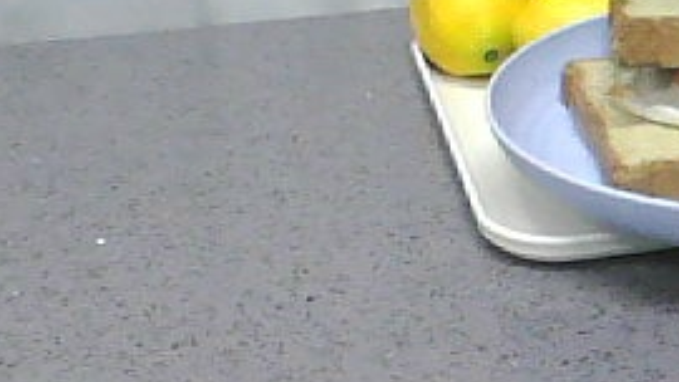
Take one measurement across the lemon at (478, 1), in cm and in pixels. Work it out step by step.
True size ≈ 6.2 cm
Edges: (411, 1), (526, 1)
Size in the image = 526 - 411 = 115 px
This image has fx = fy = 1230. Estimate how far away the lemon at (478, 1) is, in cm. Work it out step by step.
Depth = focal length * true size / size in the image = 1230 * 6.2 / 115 = 66.3 cm
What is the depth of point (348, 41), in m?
0.723
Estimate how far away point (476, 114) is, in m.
0.617
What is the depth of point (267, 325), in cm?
46.5
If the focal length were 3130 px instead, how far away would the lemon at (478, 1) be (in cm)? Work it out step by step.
Depth = focal length * true size / size in the image = 3130 * 6.2 / 115 = 168.7 cm
